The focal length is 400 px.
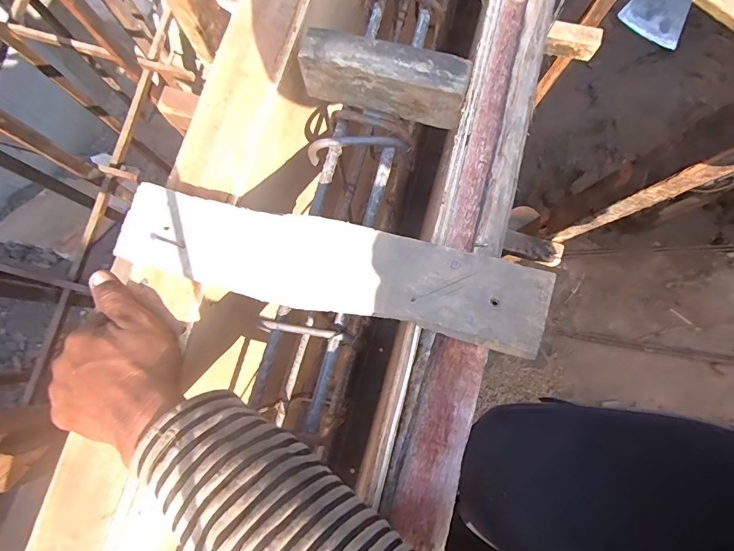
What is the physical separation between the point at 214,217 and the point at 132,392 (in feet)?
0.47

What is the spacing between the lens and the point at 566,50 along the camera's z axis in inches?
43.21

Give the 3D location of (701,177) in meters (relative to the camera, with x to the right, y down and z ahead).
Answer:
(0.471, -0.138, 0.570)

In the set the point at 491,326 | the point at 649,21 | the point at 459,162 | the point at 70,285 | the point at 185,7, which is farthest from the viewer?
the point at 70,285

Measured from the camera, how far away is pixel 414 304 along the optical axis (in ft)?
1.03

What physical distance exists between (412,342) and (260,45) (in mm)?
307

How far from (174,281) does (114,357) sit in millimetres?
74

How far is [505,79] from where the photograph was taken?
35.6 centimetres

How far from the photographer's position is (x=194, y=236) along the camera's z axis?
33.0 cm

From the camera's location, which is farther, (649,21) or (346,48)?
(649,21)

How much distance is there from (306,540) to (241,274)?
0.627ft

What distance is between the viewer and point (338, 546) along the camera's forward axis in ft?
0.77

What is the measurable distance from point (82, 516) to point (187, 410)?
144mm

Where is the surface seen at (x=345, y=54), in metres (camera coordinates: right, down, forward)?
(-0.018, -0.192, 0.351)

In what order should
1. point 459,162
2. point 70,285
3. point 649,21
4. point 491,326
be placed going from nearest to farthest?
point 491,326
point 459,162
point 649,21
point 70,285

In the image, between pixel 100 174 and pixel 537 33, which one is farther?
pixel 100 174

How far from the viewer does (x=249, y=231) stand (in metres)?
0.33

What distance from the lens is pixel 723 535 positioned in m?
0.28

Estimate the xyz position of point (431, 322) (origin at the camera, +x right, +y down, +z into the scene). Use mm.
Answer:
(50, 36, 312)

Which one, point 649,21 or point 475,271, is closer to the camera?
point 475,271

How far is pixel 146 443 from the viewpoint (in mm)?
252

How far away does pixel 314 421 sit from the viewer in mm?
350

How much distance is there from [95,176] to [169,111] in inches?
52.65
